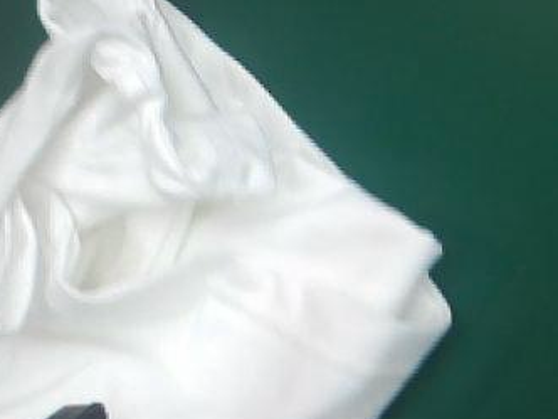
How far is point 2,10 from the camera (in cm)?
47.9

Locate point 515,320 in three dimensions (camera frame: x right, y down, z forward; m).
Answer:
(0.076, 0.036, 0.263)

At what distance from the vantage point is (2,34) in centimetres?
47.3

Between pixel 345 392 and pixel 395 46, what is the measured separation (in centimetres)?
13.8

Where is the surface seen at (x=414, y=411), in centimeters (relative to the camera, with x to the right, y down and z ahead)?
(4.6, 6.8, 27.5)

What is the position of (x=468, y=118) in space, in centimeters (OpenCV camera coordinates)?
(6.8, -3.3, 29.5)

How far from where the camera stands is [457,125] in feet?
0.973

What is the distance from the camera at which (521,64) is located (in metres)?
0.289

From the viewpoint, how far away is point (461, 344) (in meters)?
0.272

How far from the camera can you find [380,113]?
1.041ft

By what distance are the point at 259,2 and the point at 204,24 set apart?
0.030 m

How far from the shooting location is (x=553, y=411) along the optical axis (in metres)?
0.248

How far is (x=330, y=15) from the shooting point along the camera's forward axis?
34.6cm

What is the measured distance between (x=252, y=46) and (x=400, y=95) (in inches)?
3.19

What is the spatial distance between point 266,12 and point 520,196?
0.489 ft

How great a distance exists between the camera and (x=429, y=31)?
0.315 metres

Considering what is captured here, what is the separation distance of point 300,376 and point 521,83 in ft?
0.415
